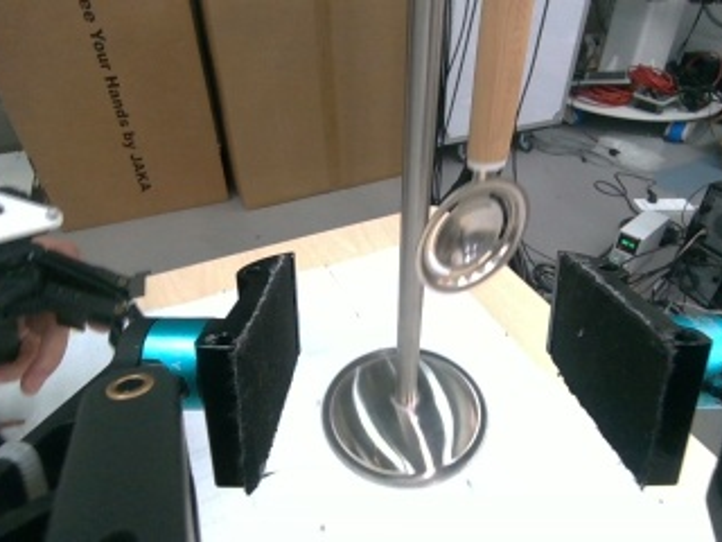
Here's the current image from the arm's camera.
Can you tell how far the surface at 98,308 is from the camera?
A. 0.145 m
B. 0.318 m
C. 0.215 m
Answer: B
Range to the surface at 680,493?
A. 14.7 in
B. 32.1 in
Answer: A
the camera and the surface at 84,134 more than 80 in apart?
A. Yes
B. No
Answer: B
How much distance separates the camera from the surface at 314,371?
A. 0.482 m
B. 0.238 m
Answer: A
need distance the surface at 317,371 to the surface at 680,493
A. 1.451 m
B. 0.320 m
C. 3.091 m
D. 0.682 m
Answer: B
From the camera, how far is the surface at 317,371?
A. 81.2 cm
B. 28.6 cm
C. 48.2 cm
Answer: C
